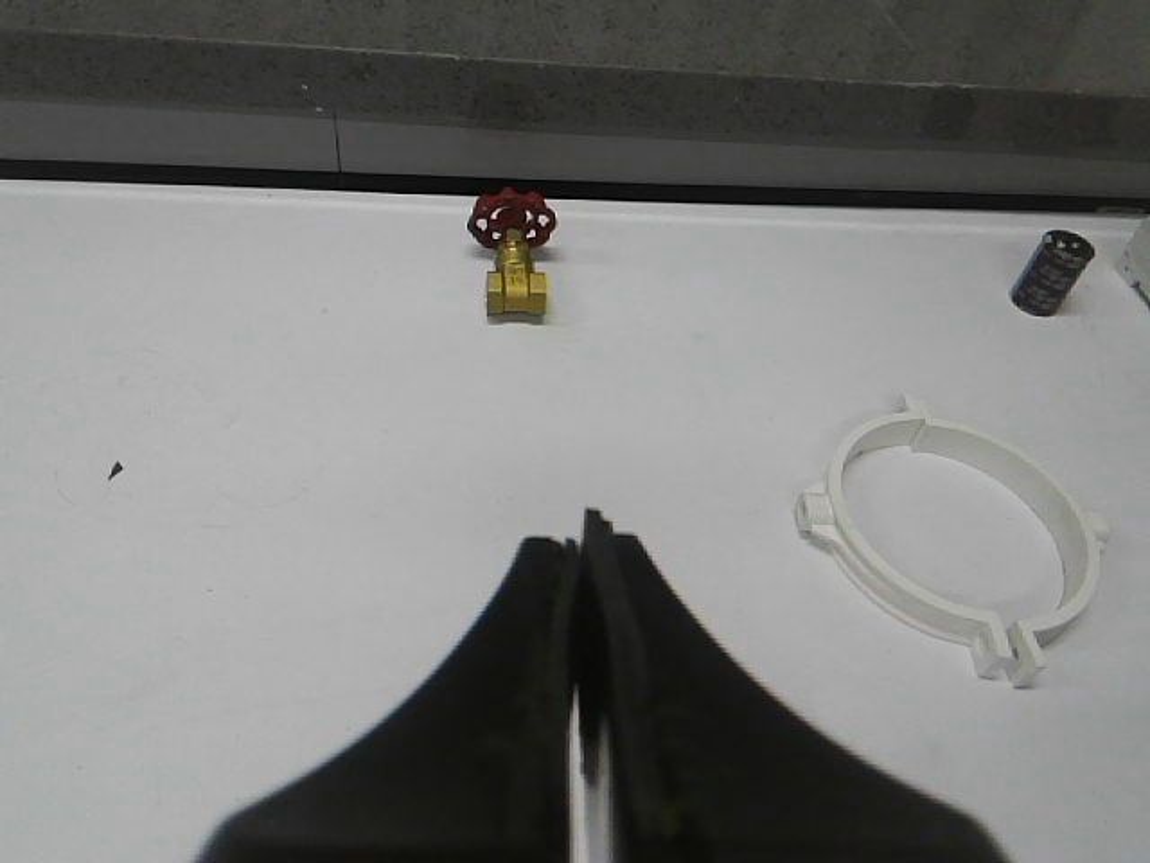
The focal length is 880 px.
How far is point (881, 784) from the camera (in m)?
0.07
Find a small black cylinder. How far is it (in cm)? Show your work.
Position in the image: (1064, 252)
Edges: (1030, 259), (1072, 287)
Size in the image = √((1072 - 1030)² + (287 - 259)²) = 50 px
True size ≈ 2.9 cm
Distance = focal length × true size / size in the image = 880 × 2.9 / 50 = 51.0 cm
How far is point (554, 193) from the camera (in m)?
0.60
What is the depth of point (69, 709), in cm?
33.0
